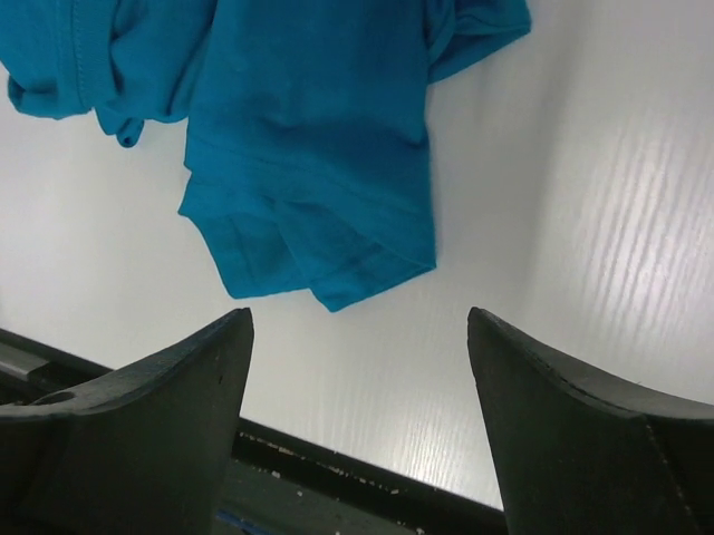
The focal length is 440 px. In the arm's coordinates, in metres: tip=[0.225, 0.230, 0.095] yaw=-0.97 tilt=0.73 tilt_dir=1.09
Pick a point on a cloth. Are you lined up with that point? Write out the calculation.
Cloth: pixel (301, 94)
Spot straight below the gripper: (415, 263)
Offset right in the image ~ -0.046 m
Offset up in the image ~ 0.079 m
Image right, in the arm's axes = (cos(yaw), sin(yaw)) = (cos(-0.97), sin(-0.97)) = (0.565, -0.825)
Image up, in the arm's axes = (-sin(yaw), cos(yaw)) = (0.825, 0.565)
Move = offset right * image right + offset up * image up = -0.046 * (0.565, -0.825) + 0.079 * (0.825, 0.565) = (0.039, 0.083) m
Target = tip + move = (0.225, 0.230) + (0.039, 0.083) = (0.264, 0.313) m
Length of the move = sqrt(0.039**2 + 0.083**2) = 0.092 m
Lined up (within 0.02 m)? 0.092 >= 0.02, so no
